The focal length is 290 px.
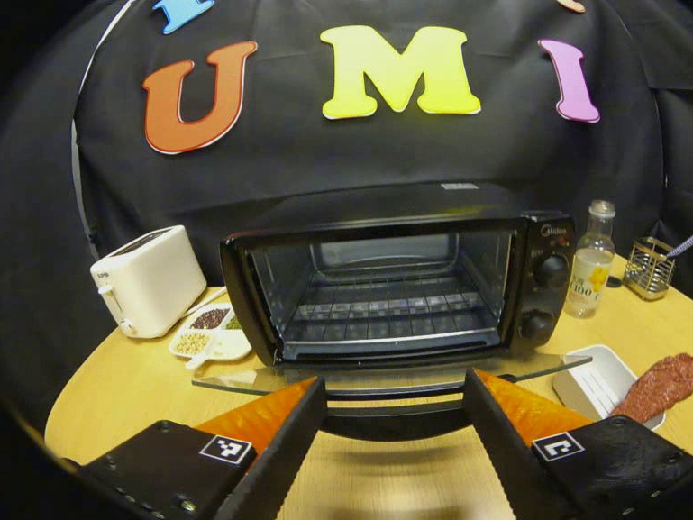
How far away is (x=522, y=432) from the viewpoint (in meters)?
0.070

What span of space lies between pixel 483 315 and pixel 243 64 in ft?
2.334

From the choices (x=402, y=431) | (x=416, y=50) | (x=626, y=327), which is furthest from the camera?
(x=416, y=50)

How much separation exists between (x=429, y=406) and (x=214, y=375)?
30.9 cm

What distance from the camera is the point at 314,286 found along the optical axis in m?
0.427

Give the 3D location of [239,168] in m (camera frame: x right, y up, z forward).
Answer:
(-0.231, 0.214, 0.547)

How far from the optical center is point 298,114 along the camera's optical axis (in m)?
0.513

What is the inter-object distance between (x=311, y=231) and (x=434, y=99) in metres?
0.476

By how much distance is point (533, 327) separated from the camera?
0.791 ft

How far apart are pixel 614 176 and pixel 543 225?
25.35 inches

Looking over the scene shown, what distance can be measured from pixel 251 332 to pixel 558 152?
2.375 feet

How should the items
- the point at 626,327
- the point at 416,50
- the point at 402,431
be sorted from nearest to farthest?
the point at 402,431
the point at 626,327
the point at 416,50

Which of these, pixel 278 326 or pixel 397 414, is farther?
pixel 278 326

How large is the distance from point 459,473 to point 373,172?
1.830 feet

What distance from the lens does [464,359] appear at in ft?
0.893

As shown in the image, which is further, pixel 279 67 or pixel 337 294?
pixel 279 67

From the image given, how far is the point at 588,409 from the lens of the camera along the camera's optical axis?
0.152 meters

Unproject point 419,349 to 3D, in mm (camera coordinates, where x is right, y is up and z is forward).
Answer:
(74, -108, 283)

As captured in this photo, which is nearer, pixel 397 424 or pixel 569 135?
pixel 397 424

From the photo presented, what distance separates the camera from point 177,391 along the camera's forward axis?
29.4 cm

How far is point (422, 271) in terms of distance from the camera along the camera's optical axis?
1.425 ft

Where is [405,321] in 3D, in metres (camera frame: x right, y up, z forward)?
(0.069, -0.083, 0.328)

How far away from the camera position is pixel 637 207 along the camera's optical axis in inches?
19.79
